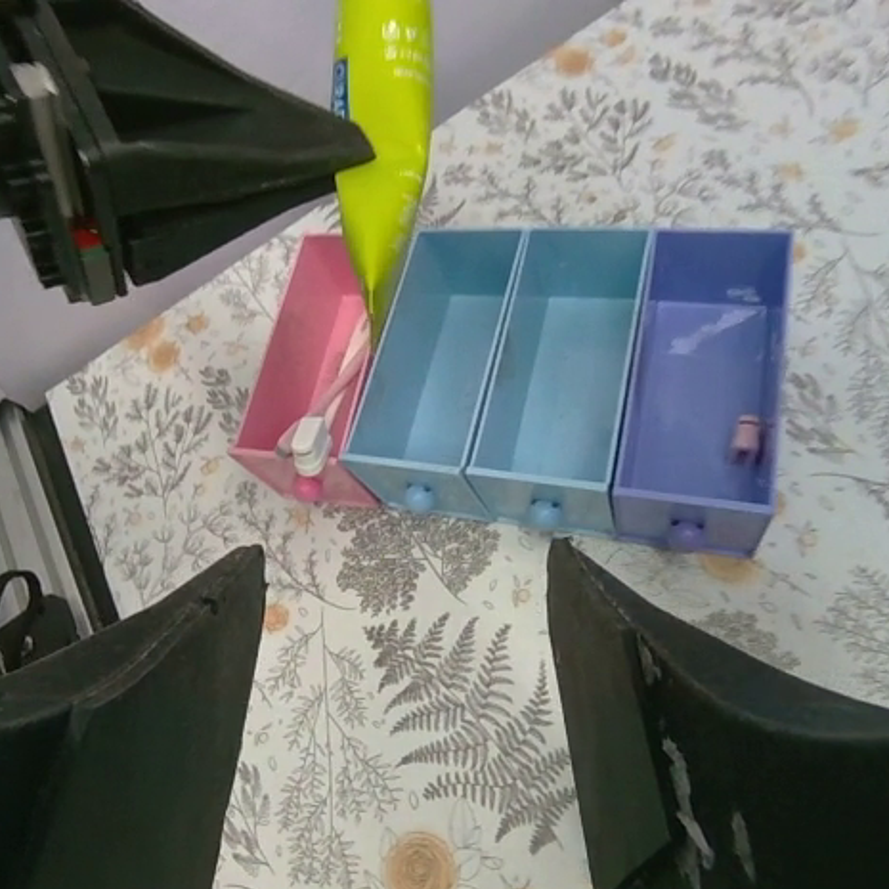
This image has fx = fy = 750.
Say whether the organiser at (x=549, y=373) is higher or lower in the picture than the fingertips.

In the picture, the organiser at (x=549, y=373) appears higher than the fingertips.

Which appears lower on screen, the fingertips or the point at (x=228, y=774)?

In the shot, the point at (x=228, y=774) appears lower than the fingertips.

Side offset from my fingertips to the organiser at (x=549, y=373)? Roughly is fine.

It's 9 centimeters right.

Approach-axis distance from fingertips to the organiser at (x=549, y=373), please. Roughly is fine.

Approx. 28 centimeters.

